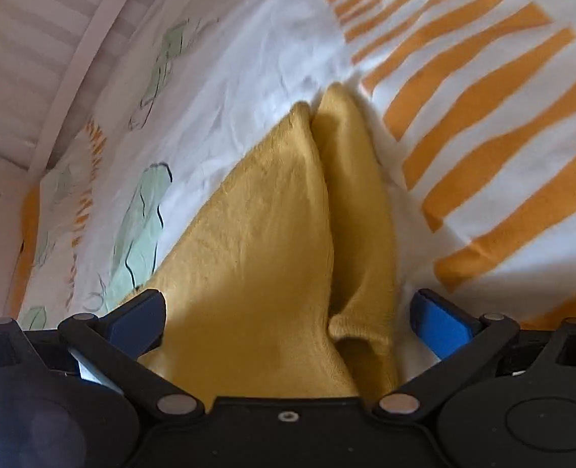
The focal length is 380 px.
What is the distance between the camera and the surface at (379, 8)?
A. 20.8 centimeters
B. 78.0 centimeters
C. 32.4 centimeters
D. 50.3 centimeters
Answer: A
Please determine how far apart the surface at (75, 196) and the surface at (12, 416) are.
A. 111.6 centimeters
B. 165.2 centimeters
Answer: A
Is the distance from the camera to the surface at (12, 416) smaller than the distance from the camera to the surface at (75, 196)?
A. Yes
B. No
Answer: A
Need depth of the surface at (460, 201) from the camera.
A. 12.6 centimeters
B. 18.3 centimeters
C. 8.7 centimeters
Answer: A
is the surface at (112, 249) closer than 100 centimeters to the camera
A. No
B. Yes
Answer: B
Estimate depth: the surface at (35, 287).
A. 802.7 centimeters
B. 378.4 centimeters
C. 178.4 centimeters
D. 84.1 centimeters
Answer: D
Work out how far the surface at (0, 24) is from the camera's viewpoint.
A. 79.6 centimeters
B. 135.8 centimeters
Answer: A
